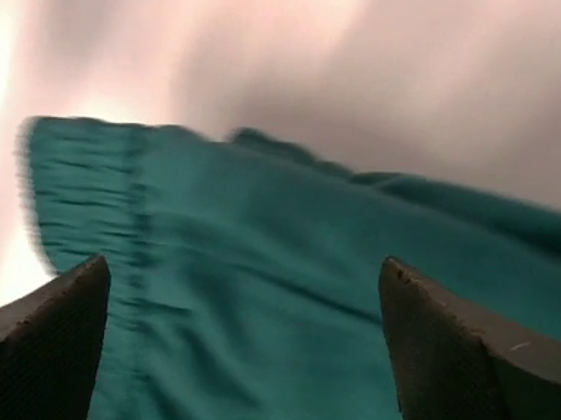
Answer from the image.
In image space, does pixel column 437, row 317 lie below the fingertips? Yes.
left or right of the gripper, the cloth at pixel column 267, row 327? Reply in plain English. Right for the cloth at pixel column 267, row 327.
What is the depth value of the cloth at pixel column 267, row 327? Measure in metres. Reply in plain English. The cloth at pixel column 267, row 327 sits about 0.214 m away.
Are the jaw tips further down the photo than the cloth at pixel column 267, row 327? No.
